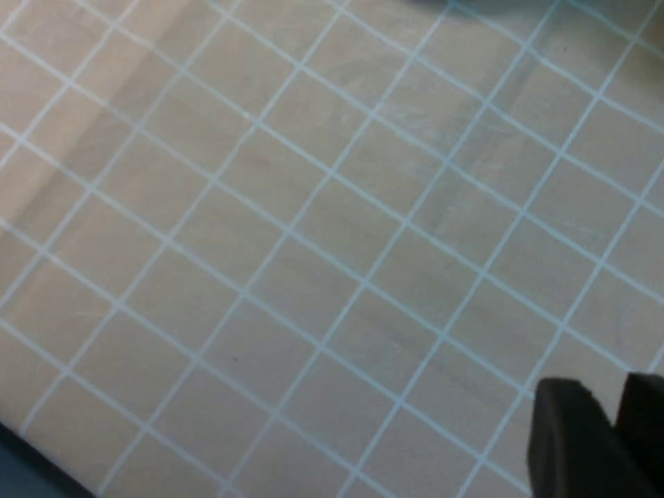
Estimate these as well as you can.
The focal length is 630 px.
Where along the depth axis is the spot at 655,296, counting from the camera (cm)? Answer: 31.5
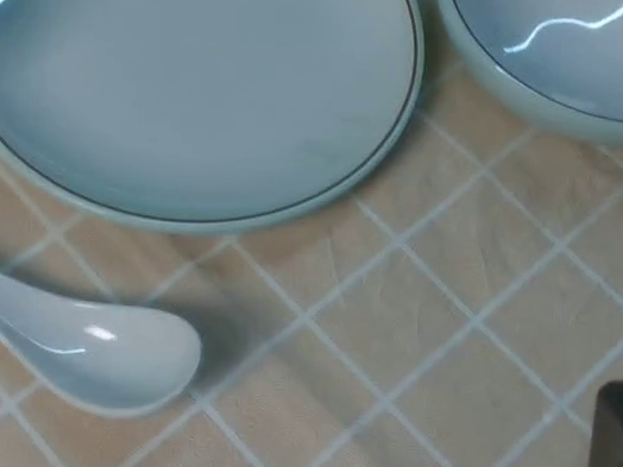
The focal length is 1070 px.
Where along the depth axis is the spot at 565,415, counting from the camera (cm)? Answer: 37.3
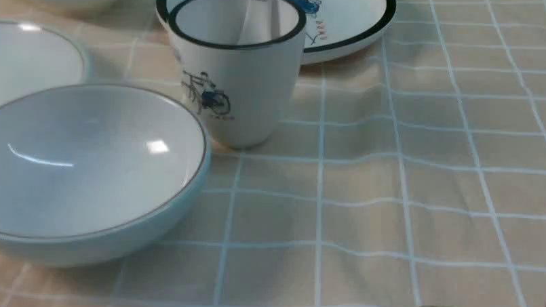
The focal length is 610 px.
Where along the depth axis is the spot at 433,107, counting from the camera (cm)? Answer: 41.8
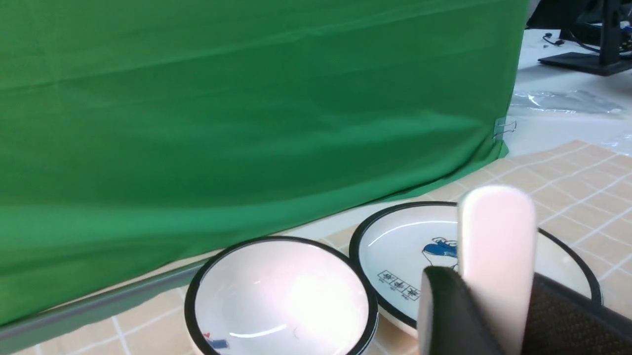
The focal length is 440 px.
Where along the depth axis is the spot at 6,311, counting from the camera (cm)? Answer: 30.7
